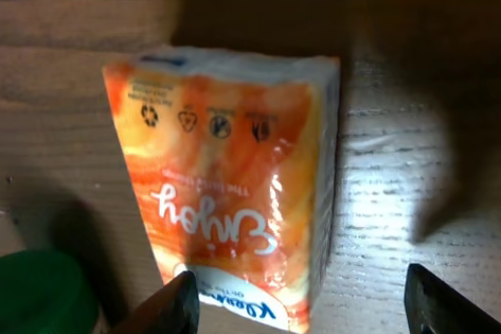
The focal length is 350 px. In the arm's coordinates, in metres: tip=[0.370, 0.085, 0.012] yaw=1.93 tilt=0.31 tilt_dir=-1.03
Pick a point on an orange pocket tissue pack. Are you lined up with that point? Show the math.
Orange pocket tissue pack: pixel (226, 113)
Spot straight below the gripper: (293, 298)
Error right in the image ~ -0.012 m
Error up in the image ~ 0.053 m
Image right, in the arm's axes = (cos(yaw), sin(yaw)) = (cos(1.93), sin(1.93)) = (-0.352, 0.936)
Image up, in the arm's axes = (-sin(yaw), cos(yaw)) = (-0.936, -0.352)
Move = error right * image right + error up * image up = -0.012 * (-0.352, 0.936) + 0.053 * (-0.936, -0.352) = (-0.045, -0.030) m
Goal = tip + move = (0.370, 0.085) + (-0.045, -0.030) = (0.325, 0.055) m
Length of the move = sqrt((-0.045)**2 + (-0.030)**2) = 0.054 m
Lined up (within 0.02 m)? 0.054 >= 0.02, so no
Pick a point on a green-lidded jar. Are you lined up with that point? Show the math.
Green-lidded jar: pixel (30, 313)
Spot straight below the gripper: (293, 298)
Error right in the image ~ -0.109 m
Error up in the image ~ -0.041 m
Image right, in the arm's axes = (cos(yaw), sin(yaw)) = (cos(1.93), sin(1.93)) = (-0.352, 0.936)
Image up, in the arm's axes = (-sin(yaw), cos(yaw)) = (-0.936, -0.352)
Move = error right * image right + error up * image up = -0.109 * (-0.352, 0.936) + (-0.041) * (-0.936, -0.352) = (0.077, -0.088) m
Goal = tip + move = (0.370, 0.085) + (0.077, -0.088) = (0.447, -0.003) m
Length of the move = sqrt(0.077**2 + (-0.088)**2) = 0.117 m
Lined up (within 0.02 m)? 0.117 >= 0.02, so no
